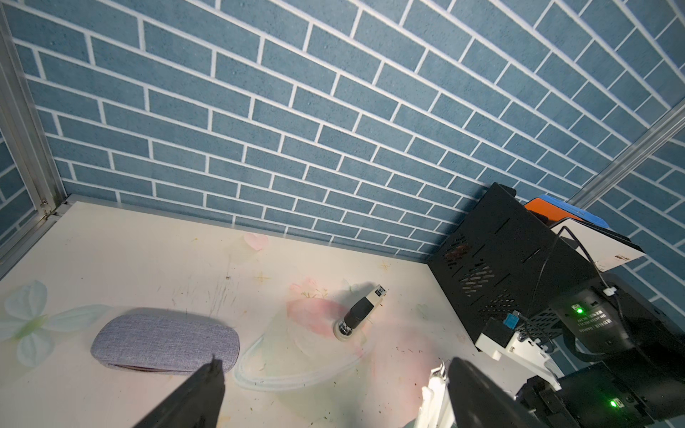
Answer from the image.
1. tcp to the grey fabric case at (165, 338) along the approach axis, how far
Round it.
15 cm
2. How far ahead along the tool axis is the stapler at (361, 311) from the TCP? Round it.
25 cm
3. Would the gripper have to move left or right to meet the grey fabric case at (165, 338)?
Left
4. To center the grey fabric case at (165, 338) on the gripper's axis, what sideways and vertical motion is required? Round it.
Left 22 cm, down 17 cm
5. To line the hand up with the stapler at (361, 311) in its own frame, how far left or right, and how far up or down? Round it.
Right 5 cm, down 22 cm
